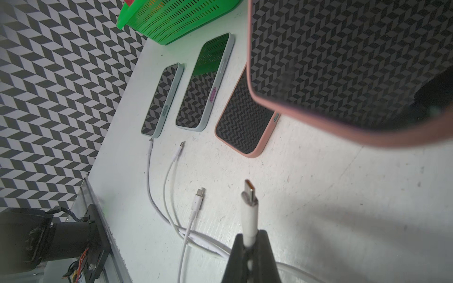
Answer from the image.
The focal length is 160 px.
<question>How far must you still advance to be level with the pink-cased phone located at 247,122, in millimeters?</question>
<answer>About 98 mm.</answer>
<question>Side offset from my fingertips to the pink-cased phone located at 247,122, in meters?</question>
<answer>0.014 m right.</answer>
